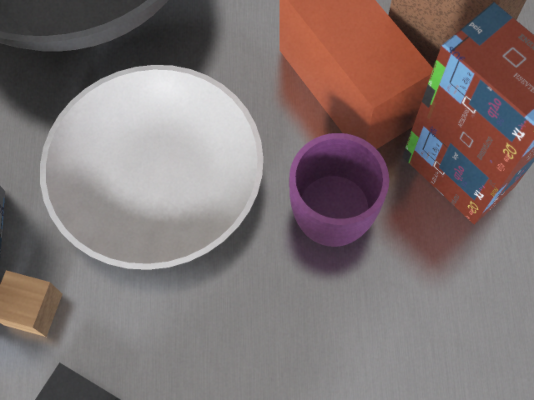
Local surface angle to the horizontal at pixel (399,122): 90°
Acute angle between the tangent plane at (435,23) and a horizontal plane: 90°
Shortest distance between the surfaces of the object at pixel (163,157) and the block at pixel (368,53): 4.1 centimetres
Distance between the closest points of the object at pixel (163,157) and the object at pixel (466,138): 7.5 centimetres
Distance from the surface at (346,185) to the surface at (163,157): 9.9 centimetres
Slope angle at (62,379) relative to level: 0°
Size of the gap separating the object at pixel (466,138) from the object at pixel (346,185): 2.5 centimetres
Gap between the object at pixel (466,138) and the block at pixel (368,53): 0.9 centimetres
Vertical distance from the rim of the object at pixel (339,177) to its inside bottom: 4.0 centimetres
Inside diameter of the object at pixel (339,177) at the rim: 4.1 centimetres
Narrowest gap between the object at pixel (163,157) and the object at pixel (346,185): 1.5 centimetres
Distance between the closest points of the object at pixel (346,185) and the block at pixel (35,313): 12.3 centimetres
